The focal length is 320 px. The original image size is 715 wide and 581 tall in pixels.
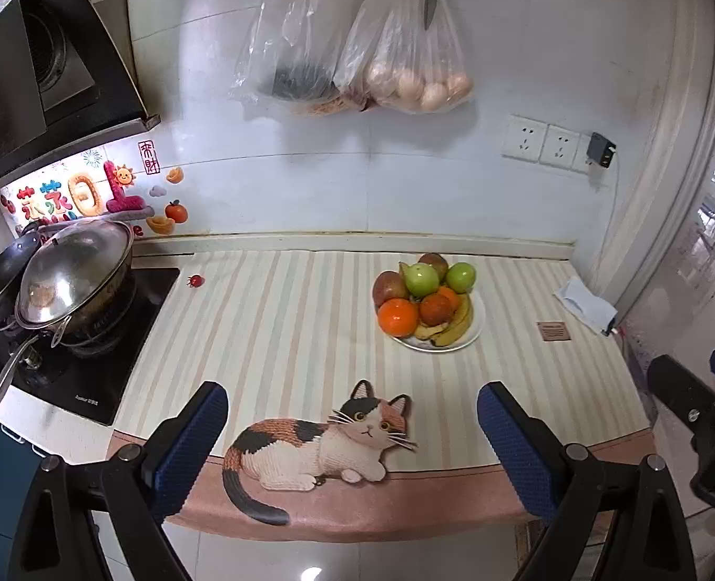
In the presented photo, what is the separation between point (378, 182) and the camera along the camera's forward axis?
2.026 feet

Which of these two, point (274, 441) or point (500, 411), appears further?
point (274, 441)

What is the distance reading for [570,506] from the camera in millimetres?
49

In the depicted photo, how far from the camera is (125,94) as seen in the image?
360 mm

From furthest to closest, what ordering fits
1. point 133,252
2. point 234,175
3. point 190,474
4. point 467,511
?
1. point 133,252
2. point 234,175
3. point 467,511
4. point 190,474

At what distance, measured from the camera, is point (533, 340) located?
54.9 centimetres

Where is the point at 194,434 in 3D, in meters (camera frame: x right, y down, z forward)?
(-0.051, 0.045, 0.085)

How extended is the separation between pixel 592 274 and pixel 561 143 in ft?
1.13

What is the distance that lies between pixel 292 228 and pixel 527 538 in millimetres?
1320

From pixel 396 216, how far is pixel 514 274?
0.996 ft

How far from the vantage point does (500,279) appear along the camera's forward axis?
26.31 inches

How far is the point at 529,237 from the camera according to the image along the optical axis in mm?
703

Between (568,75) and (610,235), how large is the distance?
38.4cm

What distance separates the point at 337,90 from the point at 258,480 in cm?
56.7

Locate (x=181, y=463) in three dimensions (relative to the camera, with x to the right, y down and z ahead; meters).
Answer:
(-0.051, 0.050, 0.074)

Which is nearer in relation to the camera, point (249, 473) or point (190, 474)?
point (190, 474)

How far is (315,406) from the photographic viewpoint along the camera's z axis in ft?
1.51

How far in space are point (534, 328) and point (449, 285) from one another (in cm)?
20.6

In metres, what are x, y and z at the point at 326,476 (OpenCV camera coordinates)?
(-0.040, 0.251, 0.383)

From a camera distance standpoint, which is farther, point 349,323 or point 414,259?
point 414,259

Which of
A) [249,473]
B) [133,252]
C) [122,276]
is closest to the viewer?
[249,473]

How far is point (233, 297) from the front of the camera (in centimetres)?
61.9

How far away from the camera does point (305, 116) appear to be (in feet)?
1.69
